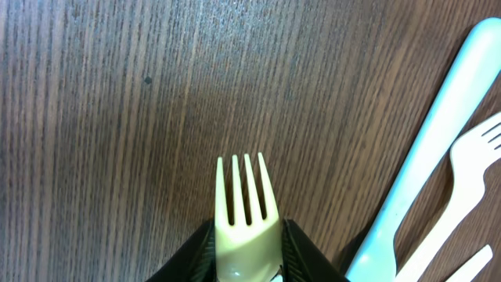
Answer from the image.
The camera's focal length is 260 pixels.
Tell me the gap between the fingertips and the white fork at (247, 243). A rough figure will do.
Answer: 10 millimetres
